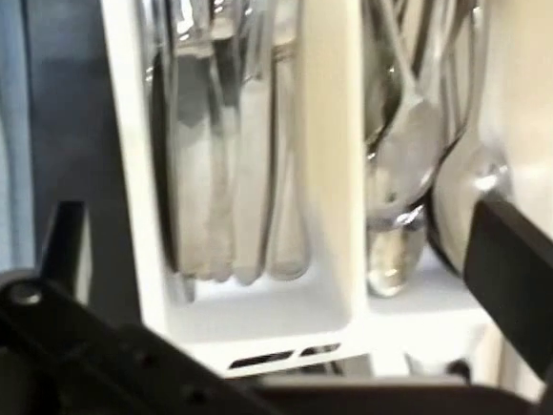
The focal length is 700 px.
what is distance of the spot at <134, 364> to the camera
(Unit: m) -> It's roughly 0.091 m from the lens.
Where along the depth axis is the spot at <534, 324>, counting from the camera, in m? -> About 0.145 m.
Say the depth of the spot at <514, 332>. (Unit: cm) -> I'd say 15.2 cm.
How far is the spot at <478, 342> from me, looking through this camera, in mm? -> It's 385 mm away.
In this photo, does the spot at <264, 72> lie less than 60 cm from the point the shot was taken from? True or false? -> True.
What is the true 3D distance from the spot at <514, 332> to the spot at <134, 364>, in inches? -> Around 3.5 in.
